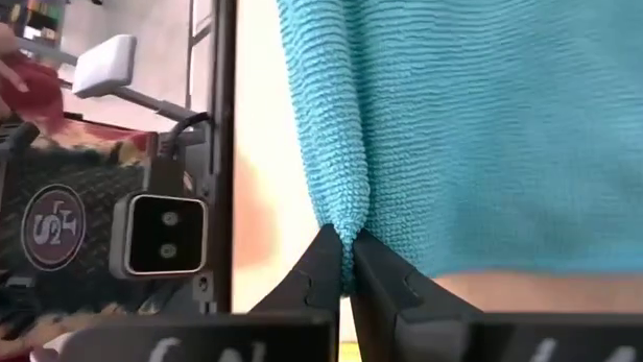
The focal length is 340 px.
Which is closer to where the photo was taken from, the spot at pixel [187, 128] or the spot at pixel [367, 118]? I'd say the spot at pixel [367, 118].
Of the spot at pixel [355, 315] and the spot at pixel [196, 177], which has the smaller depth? Pretty sure it's the spot at pixel [355, 315].
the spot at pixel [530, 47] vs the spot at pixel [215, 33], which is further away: The spot at pixel [215, 33].
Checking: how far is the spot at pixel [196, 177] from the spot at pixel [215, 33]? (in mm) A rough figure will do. roughly 110 mm
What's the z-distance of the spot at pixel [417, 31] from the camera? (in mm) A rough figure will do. The depth is 114 mm.
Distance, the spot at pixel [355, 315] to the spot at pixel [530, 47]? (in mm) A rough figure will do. approx 100 mm
